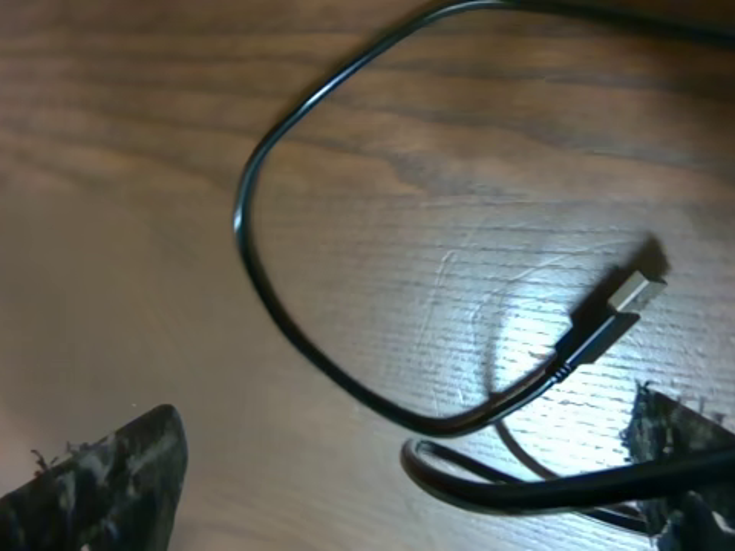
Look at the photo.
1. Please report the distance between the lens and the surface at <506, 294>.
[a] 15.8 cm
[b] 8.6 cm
a
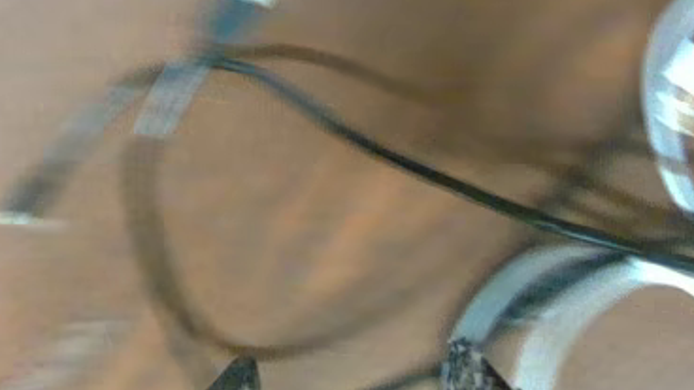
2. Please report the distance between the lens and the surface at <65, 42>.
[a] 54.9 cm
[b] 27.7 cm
b
